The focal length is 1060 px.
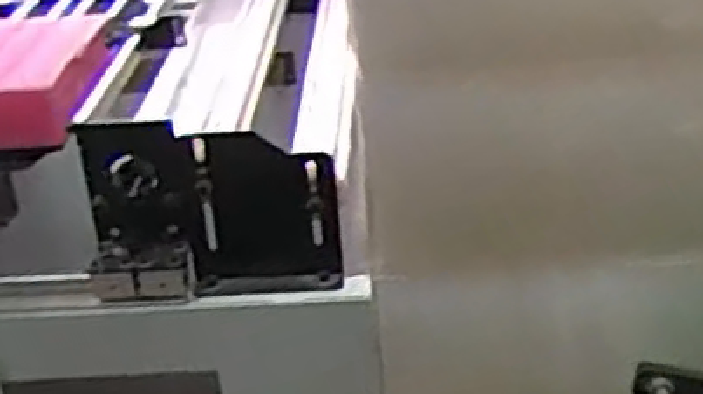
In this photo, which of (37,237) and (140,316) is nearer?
(140,316)

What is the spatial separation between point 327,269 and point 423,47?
0.285 metres

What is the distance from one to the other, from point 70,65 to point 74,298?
1.191 feet

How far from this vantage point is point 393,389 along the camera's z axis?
1350 millimetres

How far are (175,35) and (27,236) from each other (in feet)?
2.067

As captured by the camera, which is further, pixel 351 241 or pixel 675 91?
pixel 351 241

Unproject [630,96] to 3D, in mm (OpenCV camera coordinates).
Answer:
(318, -114, 1198)

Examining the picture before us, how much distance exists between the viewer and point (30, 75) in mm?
1468

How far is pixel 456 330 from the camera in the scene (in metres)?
1.327

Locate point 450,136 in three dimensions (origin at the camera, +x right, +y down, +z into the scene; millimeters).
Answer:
(117, -71, 1249)

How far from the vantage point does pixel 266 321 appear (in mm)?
1255

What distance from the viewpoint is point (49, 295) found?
126.1 cm

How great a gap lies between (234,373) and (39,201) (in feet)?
2.374

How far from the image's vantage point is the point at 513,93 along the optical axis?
1.219 m

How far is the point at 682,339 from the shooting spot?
128.1 cm

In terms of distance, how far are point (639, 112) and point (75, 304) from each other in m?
0.690

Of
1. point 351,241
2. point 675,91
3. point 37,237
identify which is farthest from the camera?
point 37,237

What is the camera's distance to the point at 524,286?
51.20 inches

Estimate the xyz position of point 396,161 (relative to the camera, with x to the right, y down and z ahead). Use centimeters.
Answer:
(5.4, -4.3, 126.7)

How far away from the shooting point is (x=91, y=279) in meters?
1.248

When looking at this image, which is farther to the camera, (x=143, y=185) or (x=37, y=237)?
(x=37, y=237)

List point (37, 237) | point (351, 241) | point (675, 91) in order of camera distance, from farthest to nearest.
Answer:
1. point (37, 237)
2. point (351, 241)
3. point (675, 91)

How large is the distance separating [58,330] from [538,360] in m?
0.584
